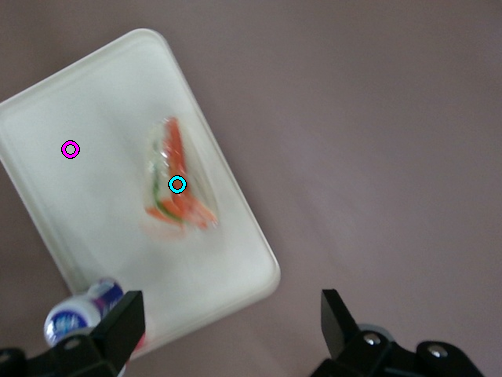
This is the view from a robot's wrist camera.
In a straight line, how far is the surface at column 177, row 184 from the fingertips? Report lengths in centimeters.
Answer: 24.8
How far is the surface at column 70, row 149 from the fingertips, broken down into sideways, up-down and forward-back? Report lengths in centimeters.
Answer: left by 23.7, up by 7.4, forward by 25.4
